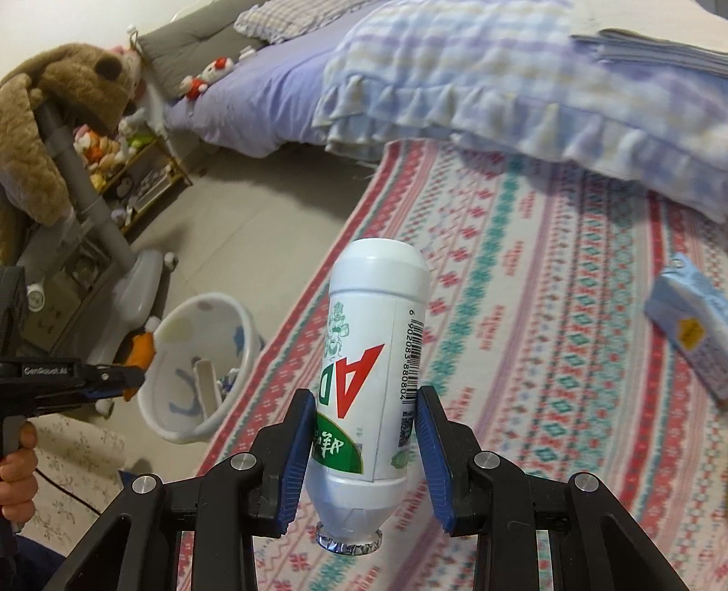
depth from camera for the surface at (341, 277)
That's 9.7 cm.

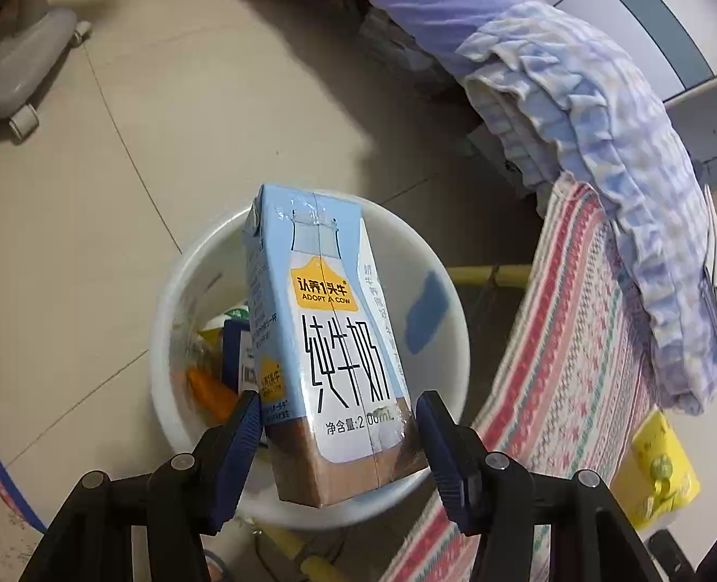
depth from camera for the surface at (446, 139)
That's 77.0 cm.

